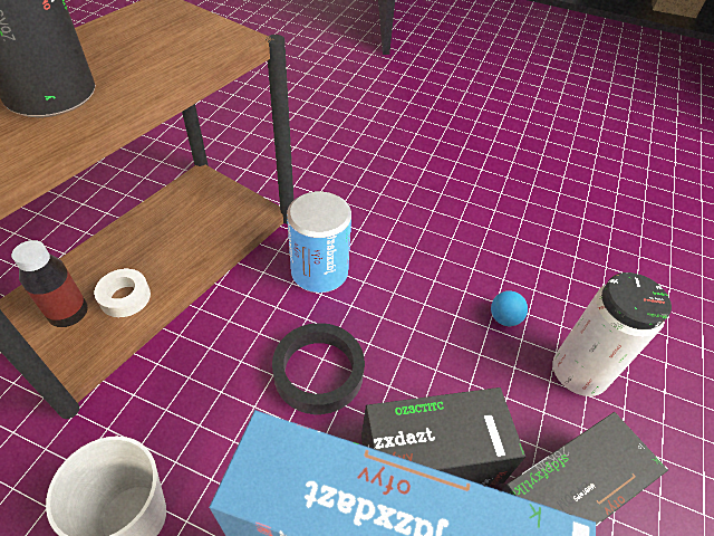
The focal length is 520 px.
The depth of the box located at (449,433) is 47.3 cm.
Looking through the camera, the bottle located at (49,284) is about 53.7 cm away.
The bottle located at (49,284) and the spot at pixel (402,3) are 99.2 cm apart.
